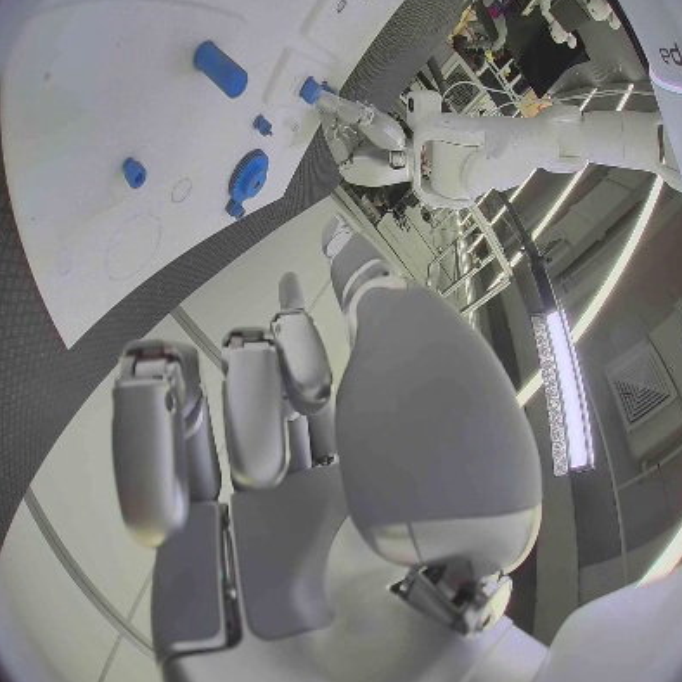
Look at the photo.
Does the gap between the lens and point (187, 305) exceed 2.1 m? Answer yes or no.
No
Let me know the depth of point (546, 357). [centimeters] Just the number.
50.3
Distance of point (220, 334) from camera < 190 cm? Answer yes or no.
Yes
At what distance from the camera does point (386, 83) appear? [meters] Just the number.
0.399
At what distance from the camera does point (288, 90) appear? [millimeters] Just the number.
196
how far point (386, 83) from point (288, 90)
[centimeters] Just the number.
35.9
